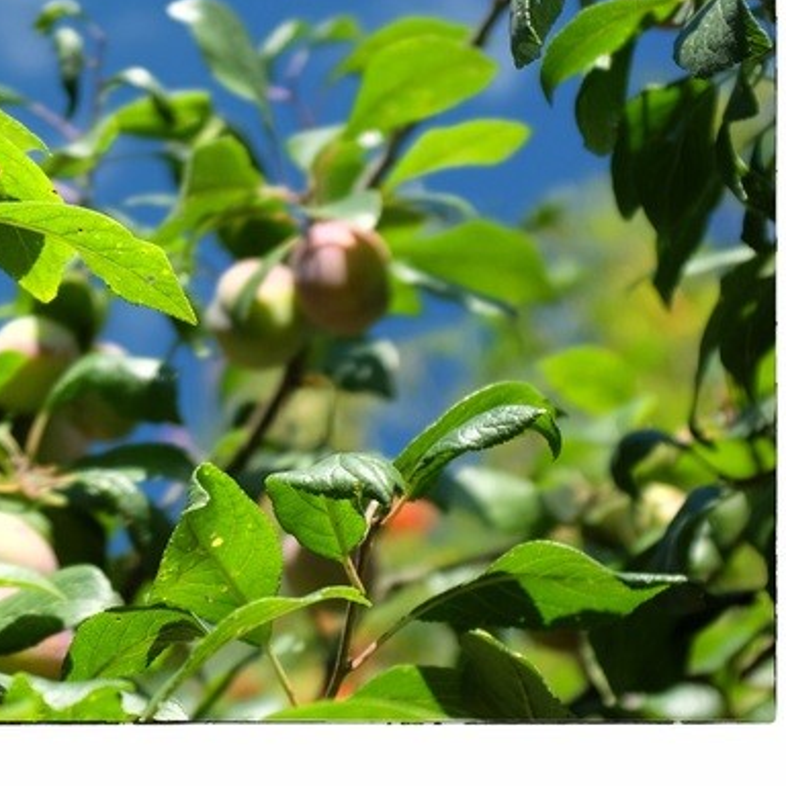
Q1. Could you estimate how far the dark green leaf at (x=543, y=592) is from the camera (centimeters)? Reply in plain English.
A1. The range from the camera to the dark green leaf at (x=543, y=592) is 69.7 centimeters.

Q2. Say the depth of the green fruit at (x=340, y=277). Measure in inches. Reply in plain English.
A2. The z-distance from the camera to the green fruit at (x=340, y=277) is 40.9 inches.

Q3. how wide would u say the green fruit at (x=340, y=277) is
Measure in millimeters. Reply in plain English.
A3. For the green fruit at (x=340, y=277), the width is 36 millimeters.

